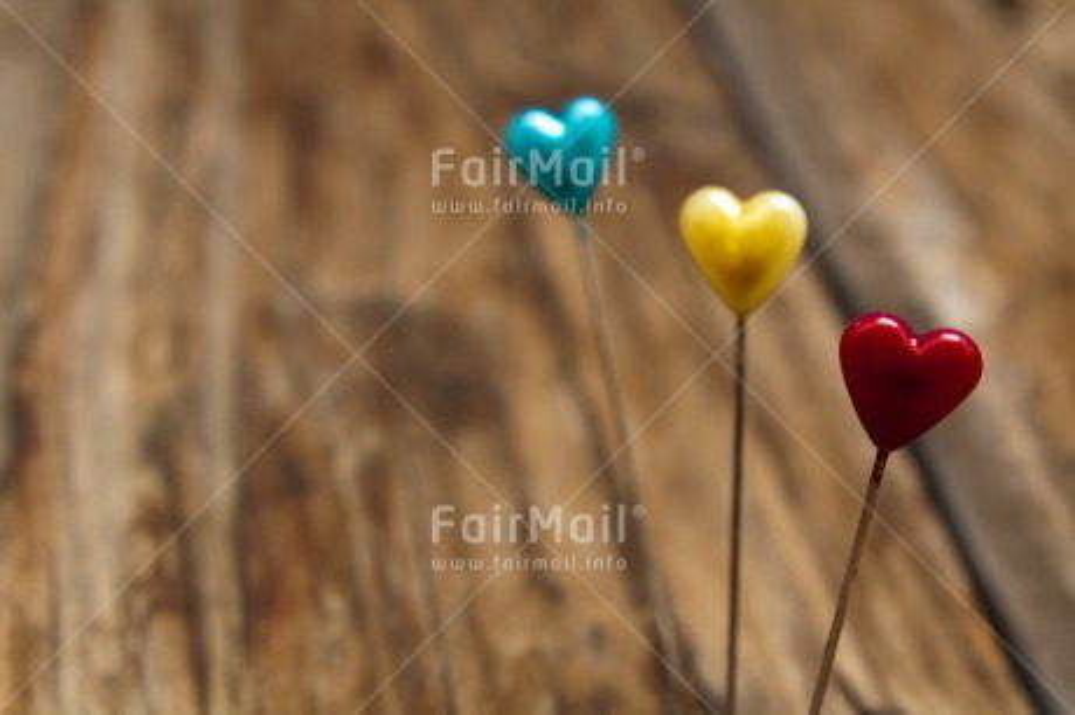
The distance from the heart shape at (905, 377) to the yellow heart pin at (744, 244) is 1.8 cm.
The width of the heart shape at (905, 377) is 1.0 cm.
In this image, the depth of the heart shape at (905, 377) is roughly 18.0 cm.
